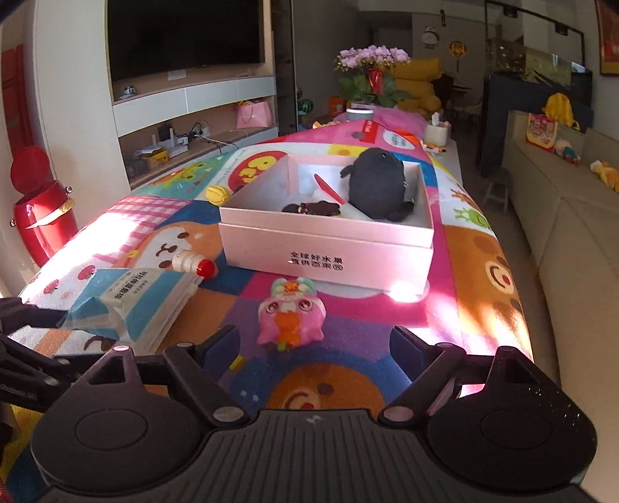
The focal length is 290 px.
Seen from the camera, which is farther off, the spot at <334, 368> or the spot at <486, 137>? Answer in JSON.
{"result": "spot at <486, 137>"}

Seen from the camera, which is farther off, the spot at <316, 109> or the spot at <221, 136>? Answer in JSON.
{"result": "spot at <316, 109>"}

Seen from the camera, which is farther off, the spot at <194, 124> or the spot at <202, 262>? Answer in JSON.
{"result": "spot at <194, 124>"}

